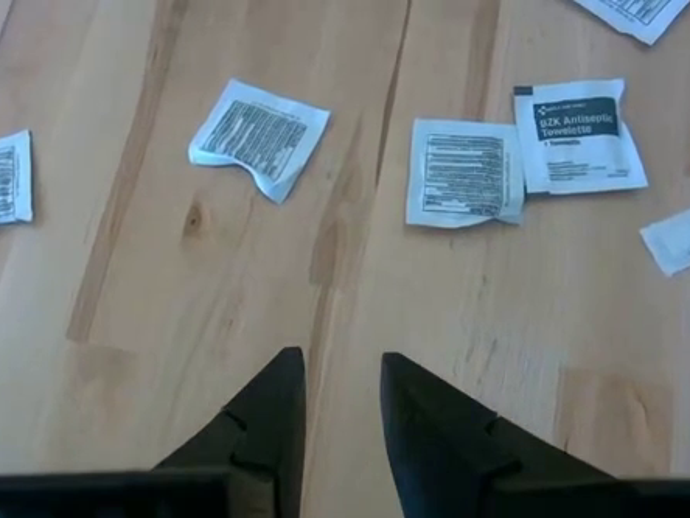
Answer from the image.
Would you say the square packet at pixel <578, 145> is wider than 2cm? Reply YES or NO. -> YES
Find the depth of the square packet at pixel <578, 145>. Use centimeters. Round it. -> 22
